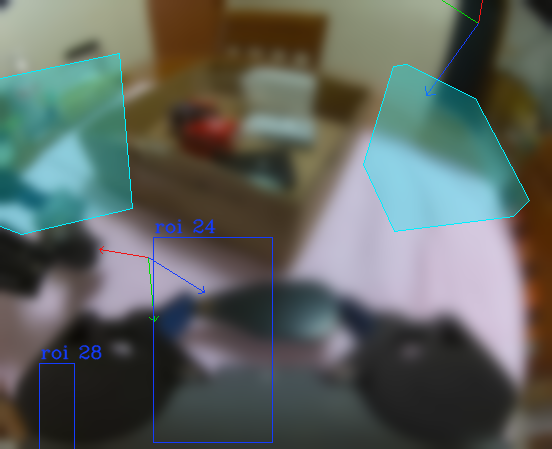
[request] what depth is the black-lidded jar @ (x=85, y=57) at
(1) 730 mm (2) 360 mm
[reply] (2) 360 mm
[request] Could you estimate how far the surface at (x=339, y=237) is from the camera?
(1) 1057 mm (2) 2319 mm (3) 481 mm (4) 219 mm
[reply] (4) 219 mm
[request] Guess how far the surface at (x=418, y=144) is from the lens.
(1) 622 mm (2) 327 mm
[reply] (2) 327 mm
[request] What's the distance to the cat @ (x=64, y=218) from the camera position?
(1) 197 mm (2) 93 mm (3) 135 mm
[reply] (3) 135 mm
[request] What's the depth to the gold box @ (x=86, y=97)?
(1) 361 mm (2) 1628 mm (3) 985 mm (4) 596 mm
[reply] (1) 361 mm
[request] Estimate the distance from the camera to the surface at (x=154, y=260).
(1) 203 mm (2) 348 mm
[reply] (1) 203 mm
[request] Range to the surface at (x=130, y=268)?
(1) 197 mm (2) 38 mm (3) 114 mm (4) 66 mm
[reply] (1) 197 mm
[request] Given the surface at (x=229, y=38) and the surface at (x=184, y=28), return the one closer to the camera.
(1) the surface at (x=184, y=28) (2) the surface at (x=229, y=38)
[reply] (2) the surface at (x=229, y=38)
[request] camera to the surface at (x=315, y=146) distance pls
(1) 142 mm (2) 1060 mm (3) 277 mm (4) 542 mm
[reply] (3) 277 mm
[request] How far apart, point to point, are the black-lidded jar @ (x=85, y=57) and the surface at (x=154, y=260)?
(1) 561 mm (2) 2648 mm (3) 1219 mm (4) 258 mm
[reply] (1) 561 mm
